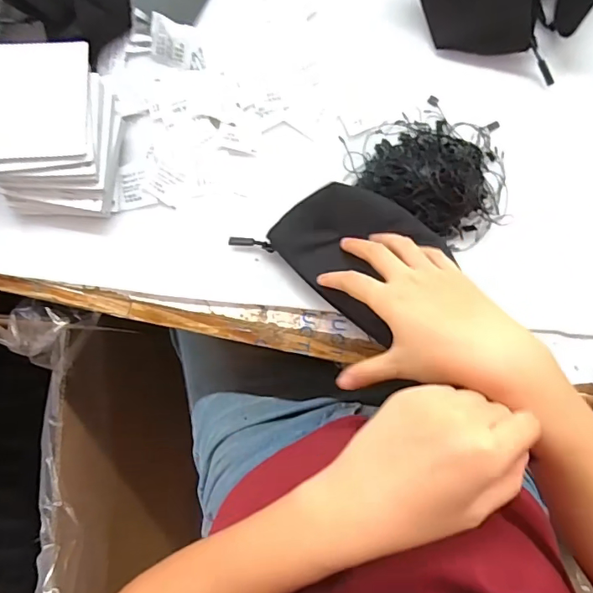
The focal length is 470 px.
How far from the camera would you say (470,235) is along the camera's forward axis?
0.42 metres

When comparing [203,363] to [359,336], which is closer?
[359,336]

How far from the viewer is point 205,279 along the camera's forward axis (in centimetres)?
45.5

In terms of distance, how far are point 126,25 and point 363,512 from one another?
0.48 metres

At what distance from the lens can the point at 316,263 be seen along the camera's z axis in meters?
0.42

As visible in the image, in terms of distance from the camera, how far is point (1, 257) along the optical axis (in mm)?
485

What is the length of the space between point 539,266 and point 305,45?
29.7cm

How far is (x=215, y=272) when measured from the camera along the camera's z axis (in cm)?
45.2

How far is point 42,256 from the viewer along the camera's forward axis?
474 millimetres

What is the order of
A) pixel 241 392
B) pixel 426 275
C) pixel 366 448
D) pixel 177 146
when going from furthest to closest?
pixel 241 392 > pixel 177 146 > pixel 426 275 > pixel 366 448

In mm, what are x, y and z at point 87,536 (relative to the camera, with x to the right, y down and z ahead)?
(-287, 332, 637)

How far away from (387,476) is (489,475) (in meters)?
0.05

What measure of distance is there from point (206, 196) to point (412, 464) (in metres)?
0.32

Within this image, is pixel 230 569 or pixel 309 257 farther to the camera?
pixel 309 257

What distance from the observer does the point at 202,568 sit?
27.5cm

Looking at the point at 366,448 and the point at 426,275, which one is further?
the point at 426,275

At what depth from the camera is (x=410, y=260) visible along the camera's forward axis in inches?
13.80

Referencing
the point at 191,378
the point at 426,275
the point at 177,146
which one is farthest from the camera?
the point at 191,378

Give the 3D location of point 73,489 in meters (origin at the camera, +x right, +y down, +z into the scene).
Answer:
(-0.298, 0.259, 0.623)

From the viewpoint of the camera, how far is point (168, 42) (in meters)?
0.46

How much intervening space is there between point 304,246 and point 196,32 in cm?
23.5

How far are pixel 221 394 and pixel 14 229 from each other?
265 mm

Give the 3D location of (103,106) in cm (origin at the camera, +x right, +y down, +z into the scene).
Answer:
(-17.3, -16.9, 44.0)
